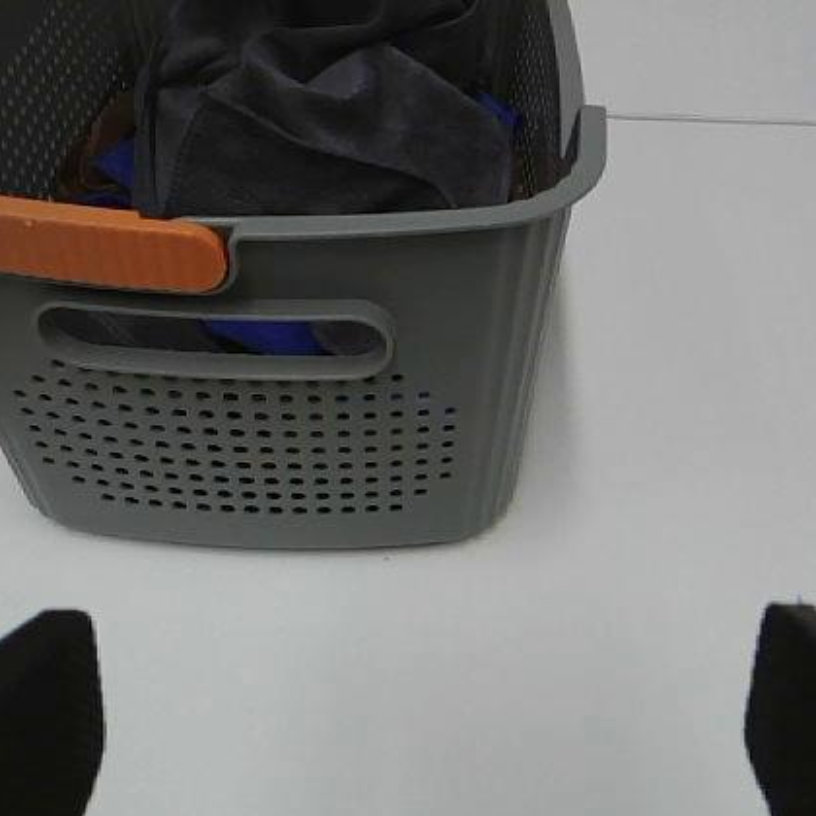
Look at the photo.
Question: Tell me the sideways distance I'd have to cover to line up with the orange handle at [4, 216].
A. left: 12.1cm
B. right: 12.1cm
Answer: A.

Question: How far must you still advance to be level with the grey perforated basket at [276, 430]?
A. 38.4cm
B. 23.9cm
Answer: B.

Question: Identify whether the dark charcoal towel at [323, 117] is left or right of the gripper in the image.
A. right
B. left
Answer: B.

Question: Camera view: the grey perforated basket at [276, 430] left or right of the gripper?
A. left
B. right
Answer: A.

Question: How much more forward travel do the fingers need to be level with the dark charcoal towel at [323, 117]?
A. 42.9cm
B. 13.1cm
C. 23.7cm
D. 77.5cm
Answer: A.

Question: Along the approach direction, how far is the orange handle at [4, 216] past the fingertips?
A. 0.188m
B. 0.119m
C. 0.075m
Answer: A.

